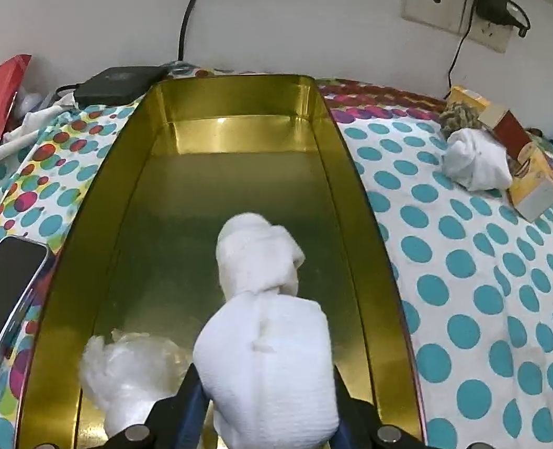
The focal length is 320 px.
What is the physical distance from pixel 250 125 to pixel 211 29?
8.66 inches

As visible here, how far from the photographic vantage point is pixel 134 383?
0.375ft

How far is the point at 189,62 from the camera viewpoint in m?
0.44

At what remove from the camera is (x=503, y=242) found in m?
0.23

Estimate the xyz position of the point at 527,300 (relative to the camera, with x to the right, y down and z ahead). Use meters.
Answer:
(0.196, 0.047, 0.189)

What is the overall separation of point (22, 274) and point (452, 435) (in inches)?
11.71

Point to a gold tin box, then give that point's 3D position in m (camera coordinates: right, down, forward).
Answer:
[373, 290], at (0.049, 0.032, 0.153)

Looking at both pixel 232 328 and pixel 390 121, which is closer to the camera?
pixel 232 328

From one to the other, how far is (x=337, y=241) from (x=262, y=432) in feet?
0.49

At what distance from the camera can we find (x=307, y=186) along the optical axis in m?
0.25

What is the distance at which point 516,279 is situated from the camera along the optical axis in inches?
7.96

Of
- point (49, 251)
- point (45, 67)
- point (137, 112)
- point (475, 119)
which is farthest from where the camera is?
point (45, 67)

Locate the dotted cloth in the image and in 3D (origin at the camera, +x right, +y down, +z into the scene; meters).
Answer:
(504, 290), at (0.173, 0.041, 0.195)

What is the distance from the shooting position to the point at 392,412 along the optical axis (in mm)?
114

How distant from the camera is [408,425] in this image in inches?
3.75

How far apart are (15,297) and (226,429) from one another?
0.18m

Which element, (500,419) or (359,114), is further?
(359,114)

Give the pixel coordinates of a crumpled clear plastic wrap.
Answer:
(126, 373)

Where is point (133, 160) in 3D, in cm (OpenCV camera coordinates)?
(-11.3, -5.5, 23.7)

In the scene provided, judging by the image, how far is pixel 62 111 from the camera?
0.36 metres
